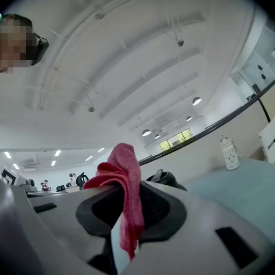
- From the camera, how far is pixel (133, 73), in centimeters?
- 244.3 cm
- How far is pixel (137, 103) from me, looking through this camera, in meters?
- 3.990 m
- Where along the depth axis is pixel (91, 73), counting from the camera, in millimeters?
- 1733 mm
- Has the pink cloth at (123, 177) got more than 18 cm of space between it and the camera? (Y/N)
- N
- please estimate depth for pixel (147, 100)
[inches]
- 159.1 in
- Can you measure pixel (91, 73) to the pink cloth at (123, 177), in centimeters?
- 277.6 cm
